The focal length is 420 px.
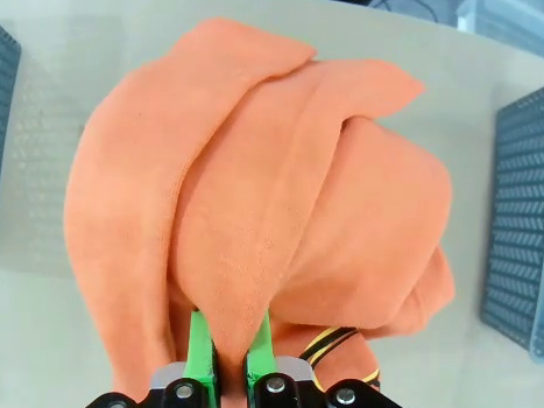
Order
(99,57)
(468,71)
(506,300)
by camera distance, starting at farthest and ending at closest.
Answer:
(468,71)
(99,57)
(506,300)

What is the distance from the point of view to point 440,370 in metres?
0.479

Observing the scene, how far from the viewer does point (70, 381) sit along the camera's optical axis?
449 millimetres

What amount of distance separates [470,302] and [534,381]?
18.5cm

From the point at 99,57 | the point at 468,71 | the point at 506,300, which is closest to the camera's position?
the point at 506,300

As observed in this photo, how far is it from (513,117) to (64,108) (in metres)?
0.530

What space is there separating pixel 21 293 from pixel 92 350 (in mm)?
114

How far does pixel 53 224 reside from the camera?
449 mm

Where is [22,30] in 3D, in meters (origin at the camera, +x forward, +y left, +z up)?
(0.447, 0.315, 0.228)

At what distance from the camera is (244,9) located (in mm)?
466

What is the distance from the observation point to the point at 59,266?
45.0cm

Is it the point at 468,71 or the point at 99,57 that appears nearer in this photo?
the point at 99,57

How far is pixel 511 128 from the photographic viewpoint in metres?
0.446

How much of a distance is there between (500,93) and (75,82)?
530 mm

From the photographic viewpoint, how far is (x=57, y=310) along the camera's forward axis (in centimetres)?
44.9

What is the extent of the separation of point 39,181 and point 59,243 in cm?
7.8

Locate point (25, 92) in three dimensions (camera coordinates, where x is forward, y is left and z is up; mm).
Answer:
(448, 300, 141)

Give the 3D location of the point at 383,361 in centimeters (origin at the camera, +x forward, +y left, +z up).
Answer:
(47.4, -13.6, -18.8)

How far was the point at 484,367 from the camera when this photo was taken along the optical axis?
1.587 feet

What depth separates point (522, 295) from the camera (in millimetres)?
392

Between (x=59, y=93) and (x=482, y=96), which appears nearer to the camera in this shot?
(x=59, y=93)

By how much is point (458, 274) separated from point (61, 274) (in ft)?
1.562

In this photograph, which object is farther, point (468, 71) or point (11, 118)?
point (468, 71)
